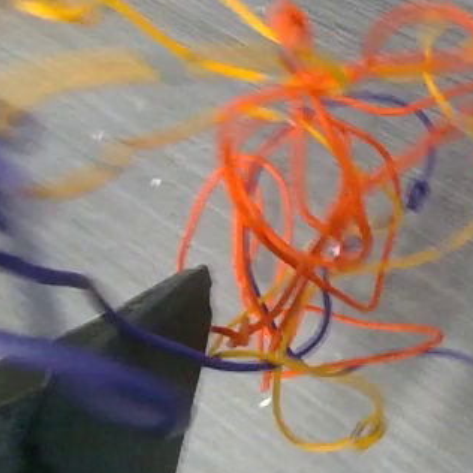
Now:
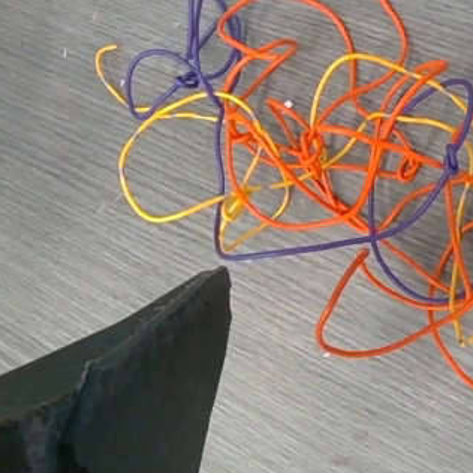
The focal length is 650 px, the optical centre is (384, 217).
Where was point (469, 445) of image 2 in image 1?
out of view
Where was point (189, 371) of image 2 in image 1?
on the gripper
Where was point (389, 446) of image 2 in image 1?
out of view
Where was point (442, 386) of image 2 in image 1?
out of view
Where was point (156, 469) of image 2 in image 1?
on the gripper
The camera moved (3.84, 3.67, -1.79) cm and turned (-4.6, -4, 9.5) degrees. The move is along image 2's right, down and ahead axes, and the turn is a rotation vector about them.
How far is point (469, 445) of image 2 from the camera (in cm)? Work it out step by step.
Same point in image 1: out of view, so can't triangulate
Depth ≈ 23.6 cm
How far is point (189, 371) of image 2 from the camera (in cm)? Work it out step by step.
Same point in image 1: it moves with the camera, so can't triangulate
Depth ≈ 11.9 cm
